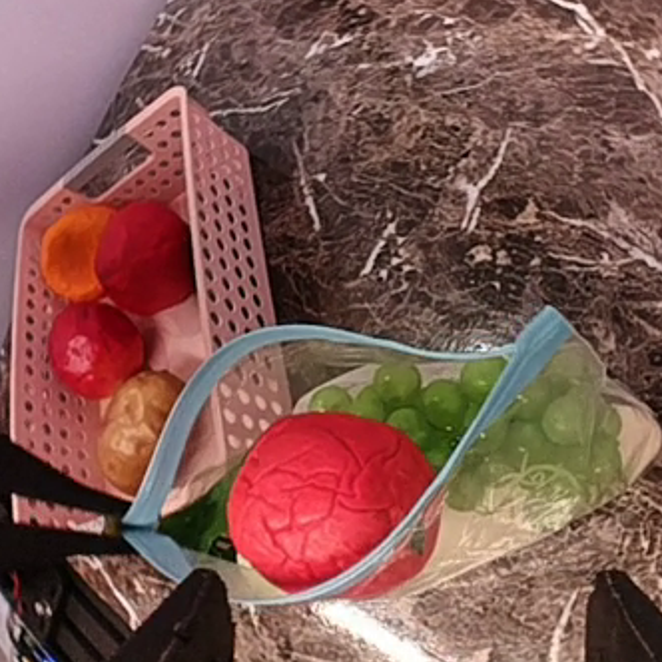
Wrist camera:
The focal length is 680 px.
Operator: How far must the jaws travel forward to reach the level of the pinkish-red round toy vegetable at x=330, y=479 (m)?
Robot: 0.085 metres
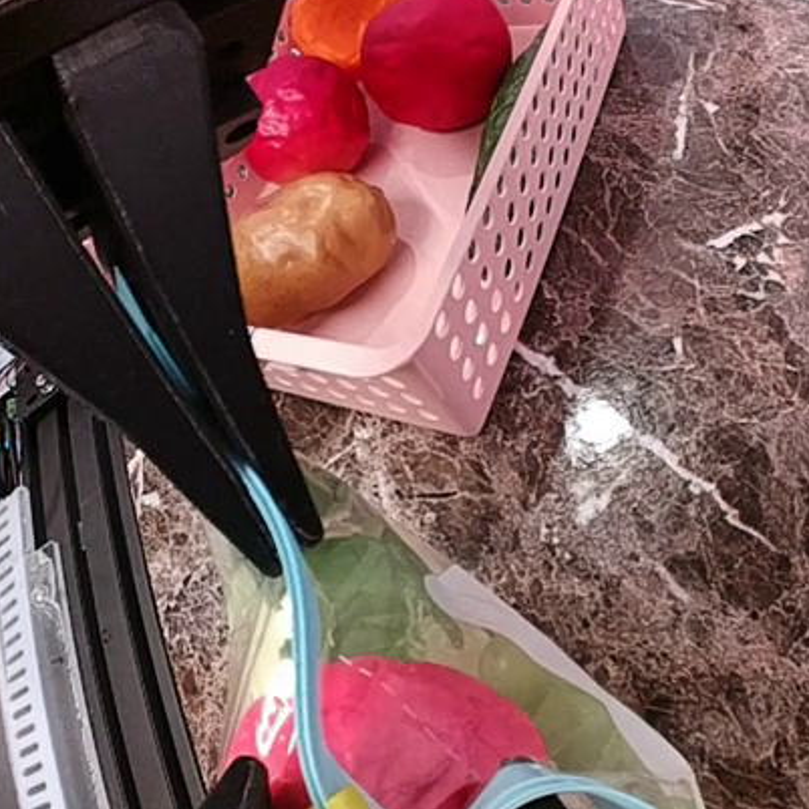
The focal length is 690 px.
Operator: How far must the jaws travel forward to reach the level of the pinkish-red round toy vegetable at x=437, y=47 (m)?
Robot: 0.287 metres
